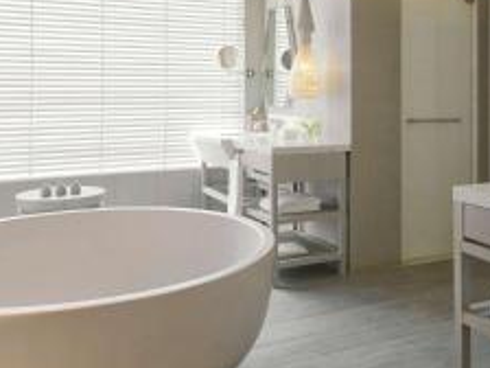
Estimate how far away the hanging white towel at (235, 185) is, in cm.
384.2
